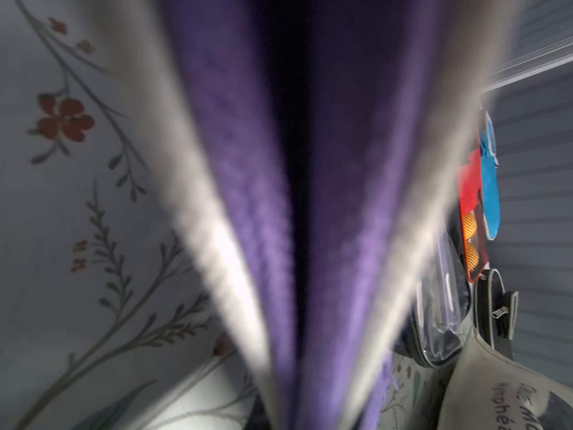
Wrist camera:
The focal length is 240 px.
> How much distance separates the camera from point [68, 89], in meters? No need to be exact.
Estimated at 0.08 meters.
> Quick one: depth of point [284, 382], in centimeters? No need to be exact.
It's about 6 centimeters away.
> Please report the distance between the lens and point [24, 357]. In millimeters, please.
Roughly 67 millimeters.
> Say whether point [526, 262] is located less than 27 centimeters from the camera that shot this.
No
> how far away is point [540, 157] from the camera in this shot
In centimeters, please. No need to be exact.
55 centimeters, roughly.
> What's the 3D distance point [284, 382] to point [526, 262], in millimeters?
Straight line: 817 millimeters.
